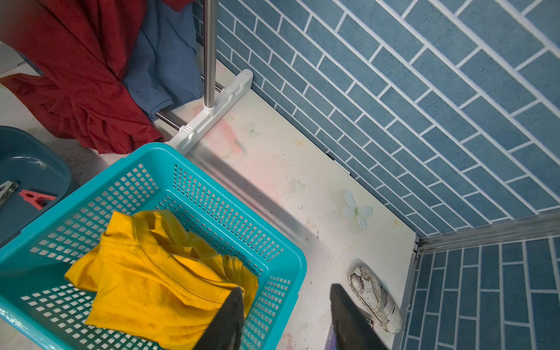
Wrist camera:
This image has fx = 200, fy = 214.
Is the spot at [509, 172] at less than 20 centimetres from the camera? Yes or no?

No.

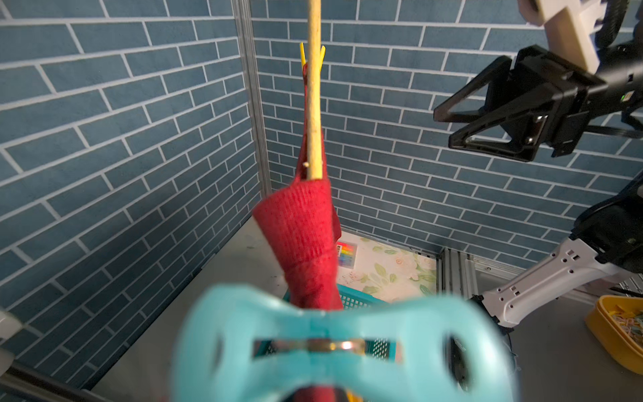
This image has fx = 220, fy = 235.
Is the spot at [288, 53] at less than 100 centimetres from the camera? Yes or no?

Yes.

